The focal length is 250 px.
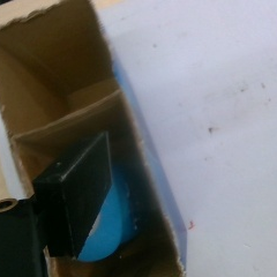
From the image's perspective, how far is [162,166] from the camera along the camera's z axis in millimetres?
354

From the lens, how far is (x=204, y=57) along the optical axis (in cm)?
36.8

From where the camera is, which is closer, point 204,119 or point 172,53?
point 204,119

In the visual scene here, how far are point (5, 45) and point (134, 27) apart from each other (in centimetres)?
20.6

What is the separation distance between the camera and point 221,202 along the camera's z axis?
33.3cm

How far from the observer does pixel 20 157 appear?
0.21 meters

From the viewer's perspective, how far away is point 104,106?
0.694 feet

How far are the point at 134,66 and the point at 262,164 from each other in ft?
0.78

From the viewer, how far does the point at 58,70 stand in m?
0.31

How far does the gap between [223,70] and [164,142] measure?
139mm

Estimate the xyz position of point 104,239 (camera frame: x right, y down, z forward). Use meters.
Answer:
(-0.024, 0.074, 0.188)

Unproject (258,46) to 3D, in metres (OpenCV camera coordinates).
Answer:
(0.182, -0.139, 0.357)

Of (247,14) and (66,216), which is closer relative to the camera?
(66,216)

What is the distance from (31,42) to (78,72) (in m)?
0.08

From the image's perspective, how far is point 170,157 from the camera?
35.4 cm

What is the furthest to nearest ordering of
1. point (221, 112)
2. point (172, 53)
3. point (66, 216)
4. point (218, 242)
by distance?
1. point (172, 53)
2. point (221, 112)
3. point (218, 242)
4. point (66, 216)

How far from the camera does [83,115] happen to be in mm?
212
